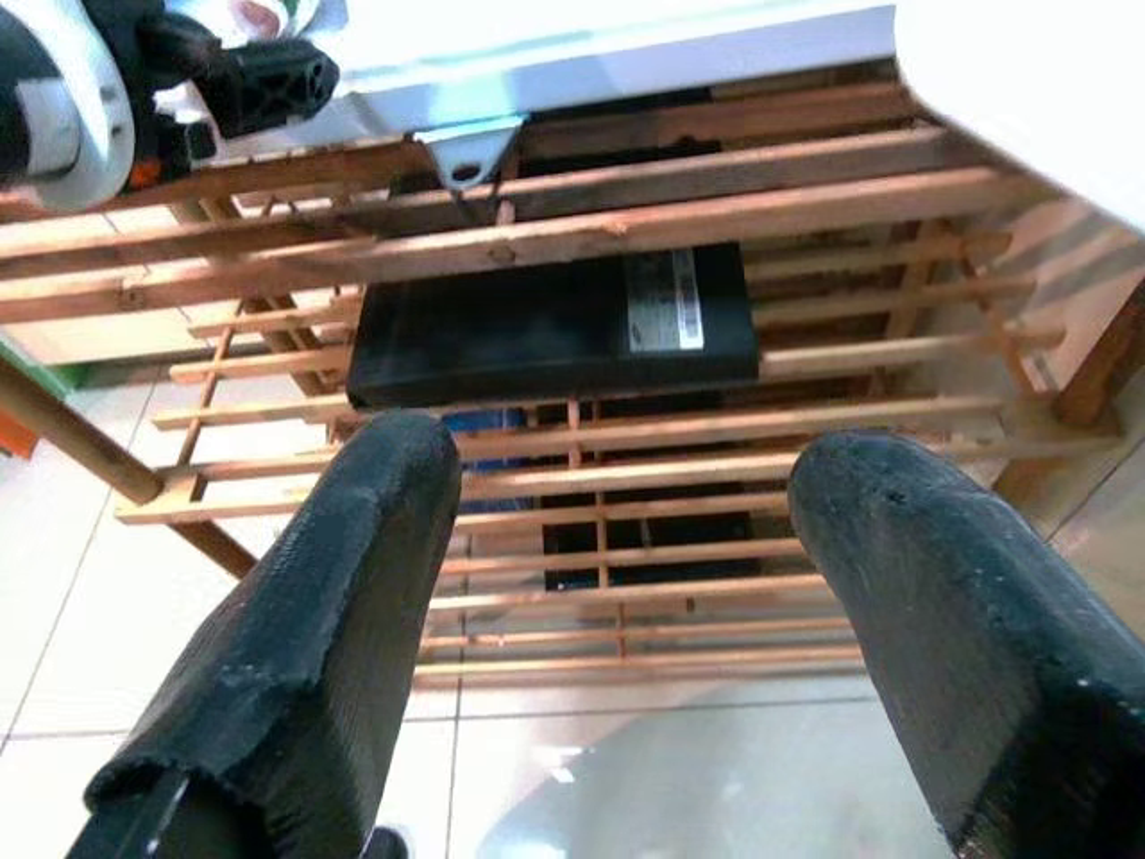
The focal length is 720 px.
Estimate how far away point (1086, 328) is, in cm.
38.2
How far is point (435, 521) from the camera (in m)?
0.089
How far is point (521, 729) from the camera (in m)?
0.787
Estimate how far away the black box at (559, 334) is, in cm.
46.0
